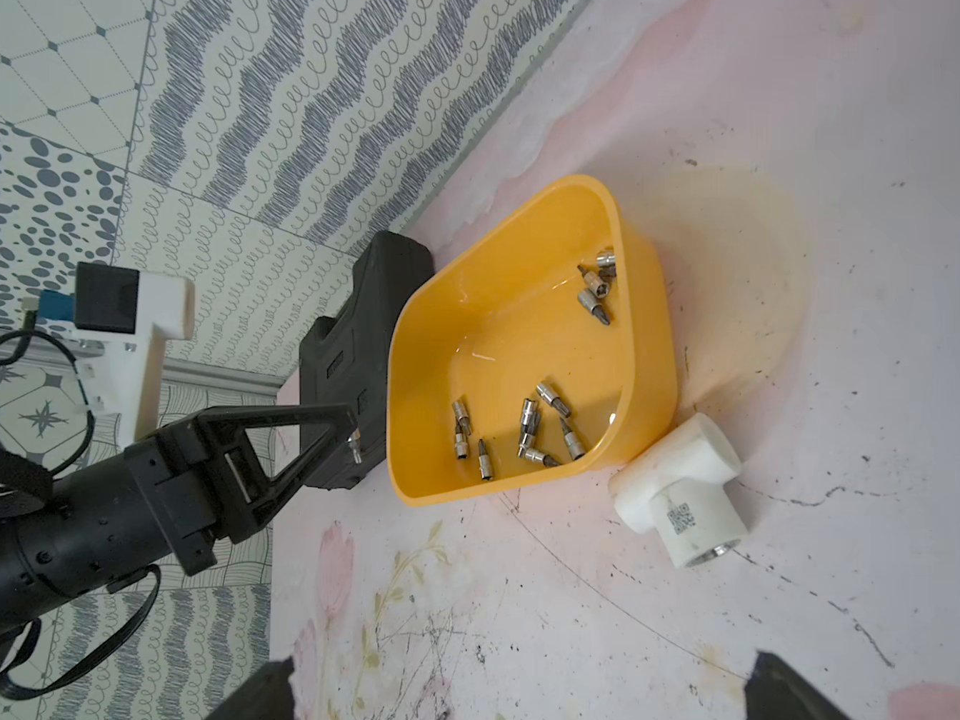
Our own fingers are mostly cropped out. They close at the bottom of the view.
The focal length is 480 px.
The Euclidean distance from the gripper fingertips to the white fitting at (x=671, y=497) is 15.7 cm.
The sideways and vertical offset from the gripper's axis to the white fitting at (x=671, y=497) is 7.4 cm right and 5.2 cm down.
